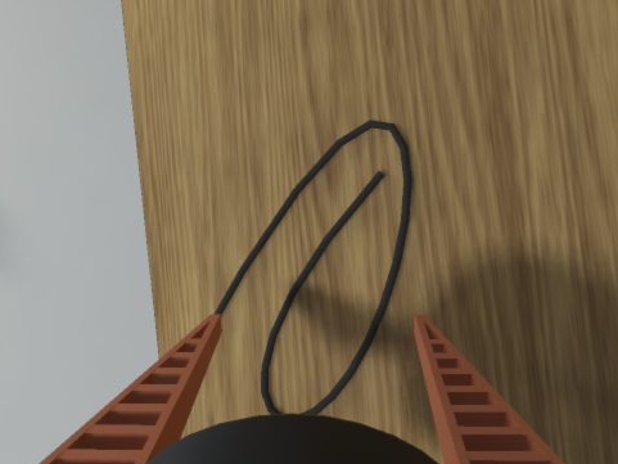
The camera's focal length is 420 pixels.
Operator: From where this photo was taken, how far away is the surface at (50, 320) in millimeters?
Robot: Somewhere near 289 mm.
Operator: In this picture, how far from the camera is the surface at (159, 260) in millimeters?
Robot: The depth is 253 mm.
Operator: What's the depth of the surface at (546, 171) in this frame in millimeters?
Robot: About 169 mm from the camera.
